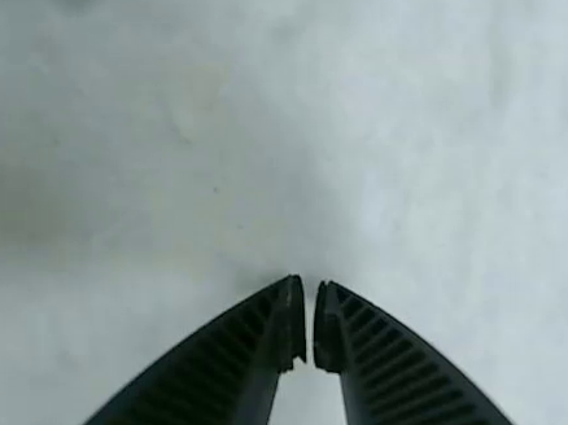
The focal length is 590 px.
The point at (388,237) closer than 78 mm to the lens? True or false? false
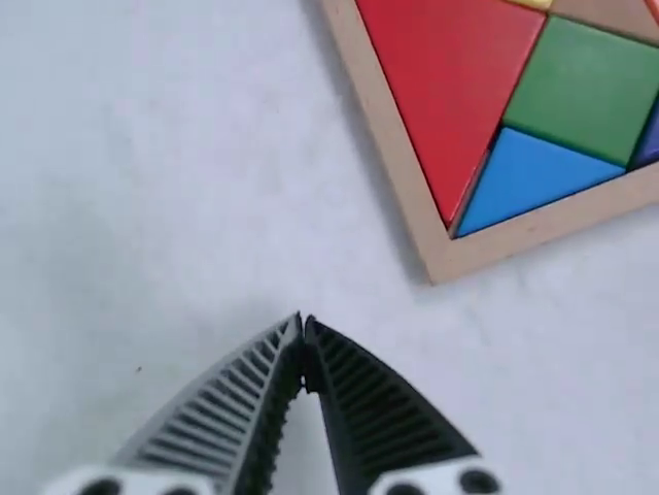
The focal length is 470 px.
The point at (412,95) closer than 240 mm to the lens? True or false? true
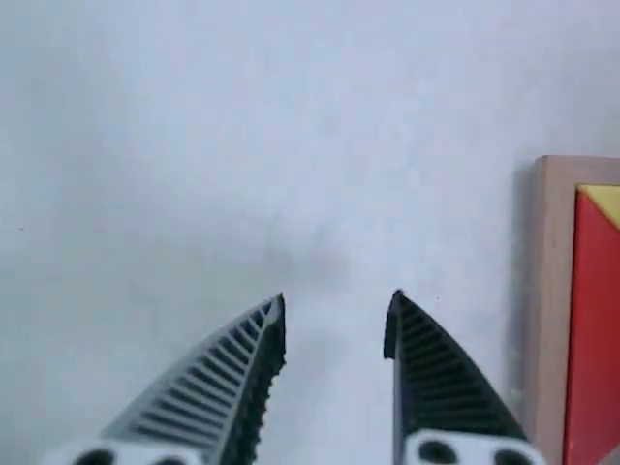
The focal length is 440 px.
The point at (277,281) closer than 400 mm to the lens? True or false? true
